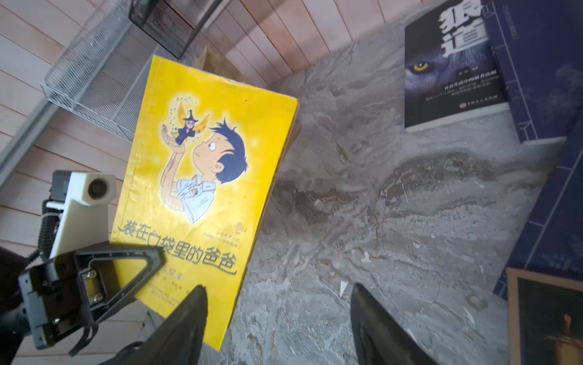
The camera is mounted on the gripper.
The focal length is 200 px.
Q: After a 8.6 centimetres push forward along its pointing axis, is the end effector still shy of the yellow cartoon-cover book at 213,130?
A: yes
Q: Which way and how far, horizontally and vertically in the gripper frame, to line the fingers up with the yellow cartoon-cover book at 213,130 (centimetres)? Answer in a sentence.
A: The sideways and vertical offset from the gripper's axis to the yellow cartoon-cover book at 213,130 is 6 centimetres left and 5 centimetres up.
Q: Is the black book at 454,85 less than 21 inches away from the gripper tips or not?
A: yes
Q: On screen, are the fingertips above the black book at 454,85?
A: No.
